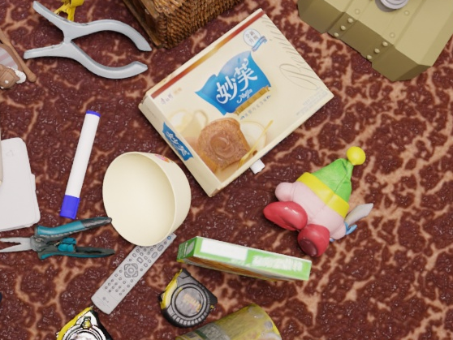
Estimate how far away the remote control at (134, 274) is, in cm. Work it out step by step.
Edges: (171, 234), (103, 312)
Real span parallel to the image plane ≈ 13.4 cm
Span in pixels = √((171 − 103)² + (312 − 234)²) = 103 px
Focal length ≈ 740 px
Distance from the camera = focal length × real span ÷ span in pixels = 740 × 13.4 ÷ 103 = 96.3 cm
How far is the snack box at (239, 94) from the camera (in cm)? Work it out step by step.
Edges: (172, 150), (296, 50)
Real span parallel to the image plane ≈ 20.6 cm
Span in pixels = √((296 − 172)² + (150 − 50)²) = 159 px
Distance from the camera = focal length × real span ÷ span in pixels = 740 × 20.6 ÷ 159 = 95.9 cm
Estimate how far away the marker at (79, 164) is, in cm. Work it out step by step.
Edges: (93, 110), (66, 218)
Real span parallel to the image plane ≈ 14.4 cm
Span in pixels = √((93 − 66)² + (218 − 110)²) = 111 px
Distance from the camera = focal length × real span ÷ span in pixels = 740 × 14.4 ÷ 111 = 96.0 cm
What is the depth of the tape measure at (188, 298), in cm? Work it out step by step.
Edges: (166, 286), (205, 319)
Real span parallel to the image plane ≈ 6.6 cm
Span in pixels = √((205 − 166)² + (319 − 286)²) = 51 px
Distance from the camera = focal length × real span ÷ span in pixels = 740 × 6.6 ÷ 51 = 95.8 cm
